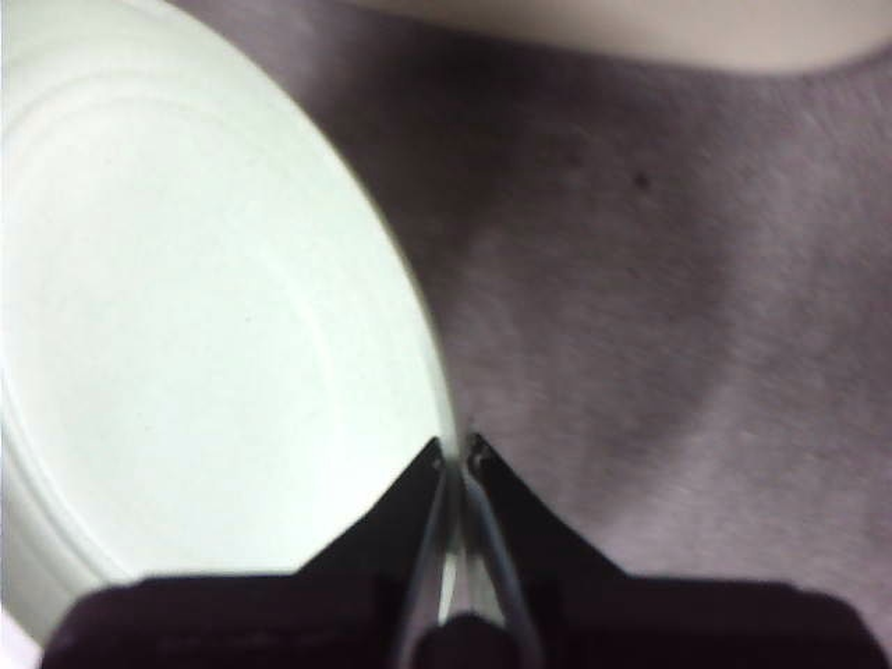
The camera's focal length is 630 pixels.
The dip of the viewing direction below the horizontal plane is 64°.
